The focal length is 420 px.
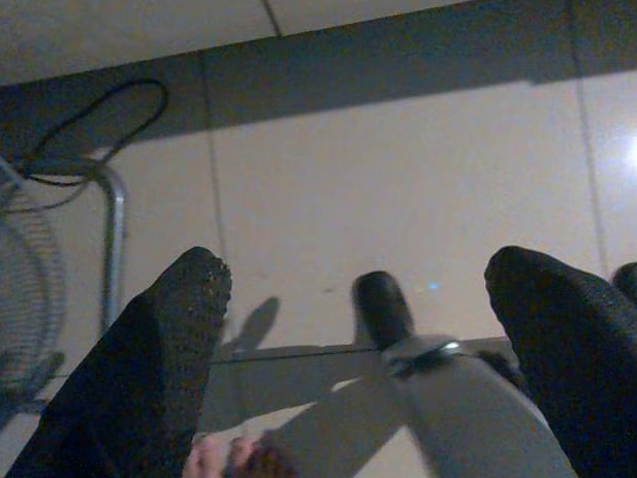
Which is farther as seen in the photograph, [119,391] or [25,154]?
[25,154]

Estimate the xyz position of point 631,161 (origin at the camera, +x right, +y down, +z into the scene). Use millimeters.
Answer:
(440, -109, 575)

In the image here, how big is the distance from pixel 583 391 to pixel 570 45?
26.76 inches

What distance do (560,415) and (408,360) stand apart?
248 mm

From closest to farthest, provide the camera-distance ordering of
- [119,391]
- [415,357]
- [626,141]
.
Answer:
[119,391]
[415,357]
[626,141]

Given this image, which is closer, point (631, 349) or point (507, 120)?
point (631, 349)

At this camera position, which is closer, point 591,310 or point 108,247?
point 591,310

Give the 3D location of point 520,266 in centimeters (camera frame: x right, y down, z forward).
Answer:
(4.4, 0.6, 9.0)

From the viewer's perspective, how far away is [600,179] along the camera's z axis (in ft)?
1.908

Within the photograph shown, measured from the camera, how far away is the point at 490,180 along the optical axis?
1.980ft

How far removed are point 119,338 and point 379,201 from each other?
0.574m

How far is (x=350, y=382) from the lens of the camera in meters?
0.628

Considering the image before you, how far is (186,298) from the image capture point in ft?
0.261

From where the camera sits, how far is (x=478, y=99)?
606 millimetres

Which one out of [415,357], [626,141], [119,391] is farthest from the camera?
[626,141]

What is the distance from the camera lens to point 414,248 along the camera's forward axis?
61.8 centimetres

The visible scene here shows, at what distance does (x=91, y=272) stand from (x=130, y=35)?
362 mm

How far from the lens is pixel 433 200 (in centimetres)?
61.5

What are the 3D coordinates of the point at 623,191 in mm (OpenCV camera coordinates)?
(430, -67, 577)

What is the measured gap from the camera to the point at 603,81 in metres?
0.581

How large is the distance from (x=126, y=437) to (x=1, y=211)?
71.9cm

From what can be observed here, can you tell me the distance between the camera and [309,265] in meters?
0.641

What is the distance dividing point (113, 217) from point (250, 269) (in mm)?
233
